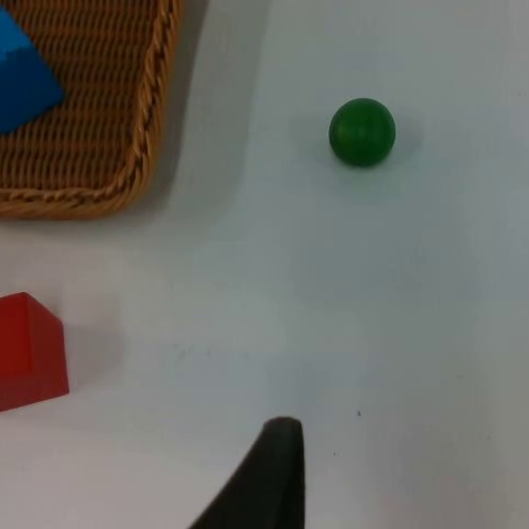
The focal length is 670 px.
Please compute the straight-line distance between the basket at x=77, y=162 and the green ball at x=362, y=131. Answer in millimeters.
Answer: 191
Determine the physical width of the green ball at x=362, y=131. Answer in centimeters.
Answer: 4.2
